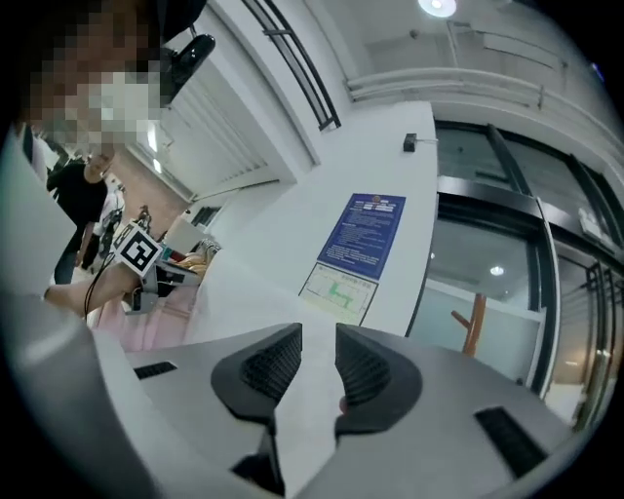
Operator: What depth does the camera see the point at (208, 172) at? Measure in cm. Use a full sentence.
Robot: The camera sees the point at (208, 172) at a depth of 241.9 cm.
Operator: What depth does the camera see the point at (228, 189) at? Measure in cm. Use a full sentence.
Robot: In camera coordinates, the point at (228, 189) has a depth of 223.1 cm.
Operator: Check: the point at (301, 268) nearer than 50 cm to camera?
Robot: no
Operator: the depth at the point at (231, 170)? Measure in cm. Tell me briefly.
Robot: The point at (231, 170) is at a depth of 202.9 cm.
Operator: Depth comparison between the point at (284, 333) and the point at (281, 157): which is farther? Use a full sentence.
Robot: Looking at the point at (284, 333) and the point at (281, 157), the one further back is the point at (281, 157).
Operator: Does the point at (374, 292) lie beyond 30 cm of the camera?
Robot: yes
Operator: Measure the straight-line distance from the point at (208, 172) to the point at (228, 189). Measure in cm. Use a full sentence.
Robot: The point at (208, 172) and the point at (228, 189) sit about 92.6 cm from each other.
